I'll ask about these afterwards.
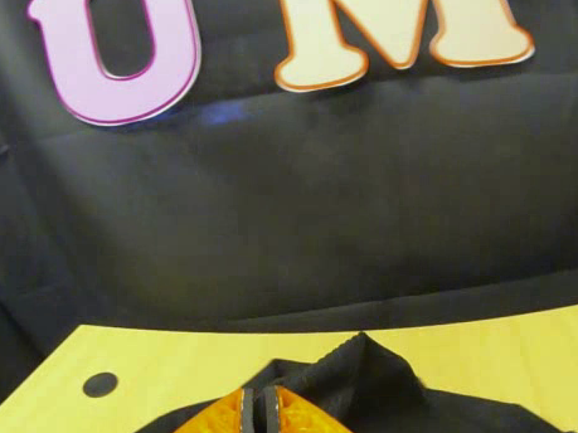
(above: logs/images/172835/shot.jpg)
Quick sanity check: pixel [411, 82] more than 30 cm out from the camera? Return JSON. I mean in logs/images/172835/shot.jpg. {"result": true}
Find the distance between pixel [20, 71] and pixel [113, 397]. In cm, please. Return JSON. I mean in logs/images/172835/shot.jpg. {"result_cm": 58.1}
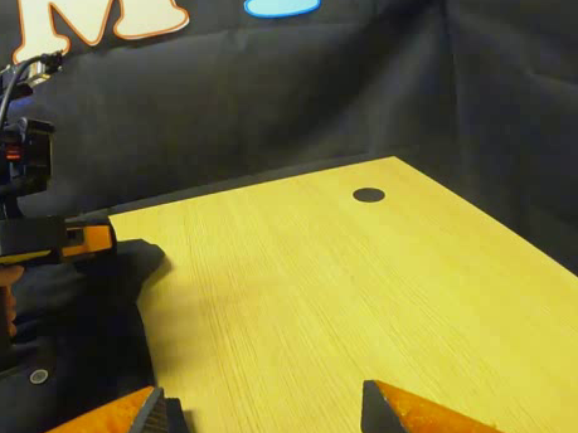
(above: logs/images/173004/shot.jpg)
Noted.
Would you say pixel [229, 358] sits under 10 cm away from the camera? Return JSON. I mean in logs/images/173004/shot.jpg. {"result": false}
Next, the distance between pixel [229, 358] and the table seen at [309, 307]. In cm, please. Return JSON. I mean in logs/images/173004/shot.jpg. {"result_cm": 10.4}
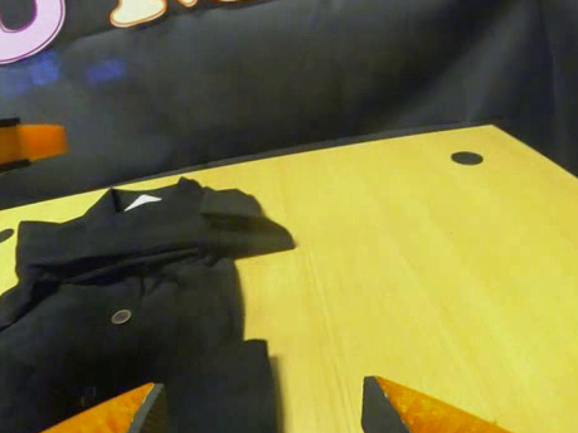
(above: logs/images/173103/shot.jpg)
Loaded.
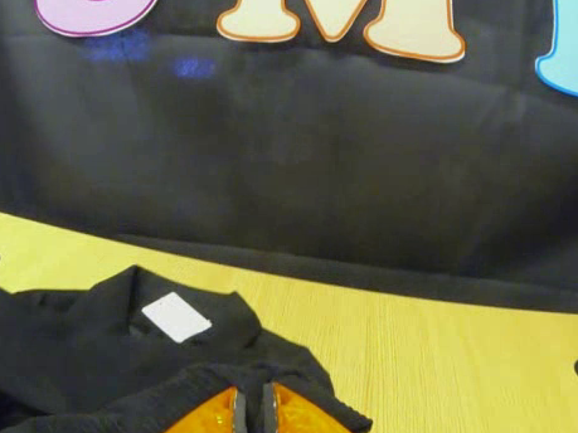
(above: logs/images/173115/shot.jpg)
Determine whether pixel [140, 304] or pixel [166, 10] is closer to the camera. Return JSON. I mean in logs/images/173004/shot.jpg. {"result": "pixel [140, 304]"}
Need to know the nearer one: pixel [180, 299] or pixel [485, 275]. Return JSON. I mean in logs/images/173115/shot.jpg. {"result": "pixel [180, 299]"}
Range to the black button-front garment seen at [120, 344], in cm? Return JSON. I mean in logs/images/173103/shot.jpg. {"result_cm": 33.1}
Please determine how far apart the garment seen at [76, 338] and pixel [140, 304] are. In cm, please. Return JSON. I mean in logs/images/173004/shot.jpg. {"result_cm": 9.3}
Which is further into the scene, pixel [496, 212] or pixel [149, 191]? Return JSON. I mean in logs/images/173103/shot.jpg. {"result": "pixel [149, 191]"}
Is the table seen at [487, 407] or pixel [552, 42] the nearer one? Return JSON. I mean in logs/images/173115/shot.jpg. {"result": "table seen at [487, 407]"}
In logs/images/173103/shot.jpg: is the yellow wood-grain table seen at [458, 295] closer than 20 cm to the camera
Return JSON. {"result": false}
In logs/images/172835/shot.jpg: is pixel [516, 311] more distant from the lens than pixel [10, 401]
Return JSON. {"result": true}
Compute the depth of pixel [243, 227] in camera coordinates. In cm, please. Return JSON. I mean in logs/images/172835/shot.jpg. {"result_cm": 59.5}
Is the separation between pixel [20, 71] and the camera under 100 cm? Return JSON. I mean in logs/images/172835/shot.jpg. {"result": true}
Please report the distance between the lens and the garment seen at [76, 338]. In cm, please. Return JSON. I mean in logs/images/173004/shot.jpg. {"result_cm": 37.1}
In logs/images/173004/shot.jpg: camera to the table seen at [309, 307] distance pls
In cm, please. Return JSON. {"result_cm": 41.8}
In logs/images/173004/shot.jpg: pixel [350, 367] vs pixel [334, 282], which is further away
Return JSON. {"result": "pixel [334, 282]"}
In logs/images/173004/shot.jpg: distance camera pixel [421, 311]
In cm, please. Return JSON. {"result_cm": 39.8}
